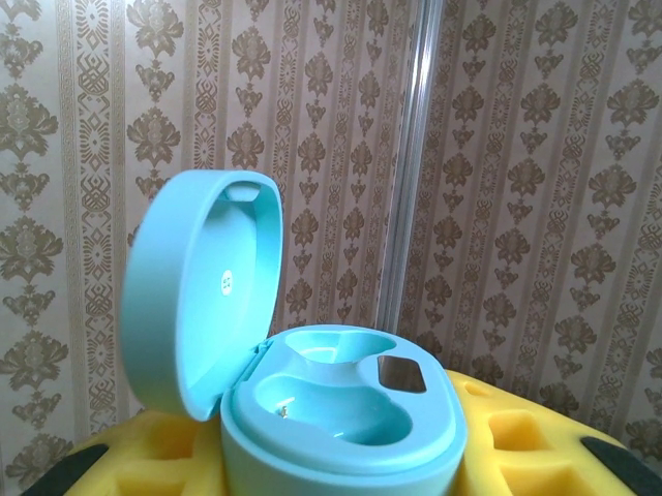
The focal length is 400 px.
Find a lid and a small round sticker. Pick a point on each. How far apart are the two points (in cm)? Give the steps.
Lid: at (203, 268), depth ≈ 6.9 cm
Small round sticker: at (226, 283), depth ≈ 8.0 cm
Offset across the image ≈ 0.4 cm
Depth offset = 8.0 − 6.9 = 1.1 cm
Straight-line distance = √(offset across the image² + depth offset²) = √(0.4² + 1.1²) = 1.2 cm
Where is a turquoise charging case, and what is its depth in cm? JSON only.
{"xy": [334, 410], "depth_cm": 6.6}
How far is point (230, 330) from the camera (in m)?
0.08
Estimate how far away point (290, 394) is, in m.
0.07
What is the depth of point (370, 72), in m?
0.79
